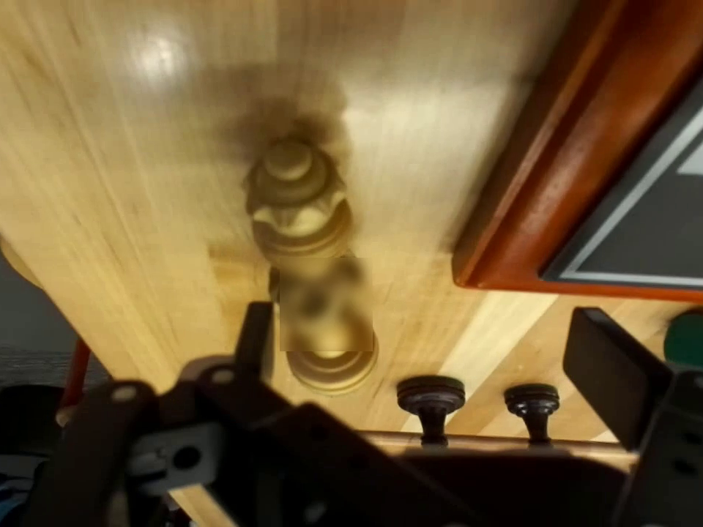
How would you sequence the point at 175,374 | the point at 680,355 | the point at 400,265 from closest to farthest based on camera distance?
the point at 400,265 < the point at 680,355 < the point at 175,374

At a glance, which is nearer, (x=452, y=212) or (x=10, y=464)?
(x=452, y=212)

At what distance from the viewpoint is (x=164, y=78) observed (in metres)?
0.11

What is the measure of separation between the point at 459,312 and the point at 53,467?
15.0 centimetres

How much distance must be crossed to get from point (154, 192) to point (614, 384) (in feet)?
0.42

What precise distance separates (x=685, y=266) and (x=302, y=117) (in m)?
0.11

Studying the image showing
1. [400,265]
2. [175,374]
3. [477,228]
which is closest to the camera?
[477,228]

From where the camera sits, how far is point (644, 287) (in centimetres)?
16.2

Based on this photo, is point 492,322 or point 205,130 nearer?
point 205,130

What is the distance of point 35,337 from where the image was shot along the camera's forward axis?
2385 millimetres

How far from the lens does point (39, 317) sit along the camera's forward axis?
221.7cm

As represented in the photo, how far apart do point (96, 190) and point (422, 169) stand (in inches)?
3.45

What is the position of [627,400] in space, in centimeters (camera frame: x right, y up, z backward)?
(6.6, -3.3, -13.3)

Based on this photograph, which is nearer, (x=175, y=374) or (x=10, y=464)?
(x=175, y=374)

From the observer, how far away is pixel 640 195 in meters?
0.12

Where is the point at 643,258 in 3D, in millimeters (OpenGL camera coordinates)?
(78, 1, -148)

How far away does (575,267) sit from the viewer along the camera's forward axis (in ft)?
0.49

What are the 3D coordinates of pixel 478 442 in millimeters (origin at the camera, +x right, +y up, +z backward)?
(84, -118, -360)

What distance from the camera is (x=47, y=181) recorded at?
0.14 meters

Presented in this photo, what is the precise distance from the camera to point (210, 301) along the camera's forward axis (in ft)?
0.66

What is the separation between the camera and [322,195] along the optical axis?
0.412ft

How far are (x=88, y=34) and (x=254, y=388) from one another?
0.08 meters

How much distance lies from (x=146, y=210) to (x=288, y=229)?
4.9cm
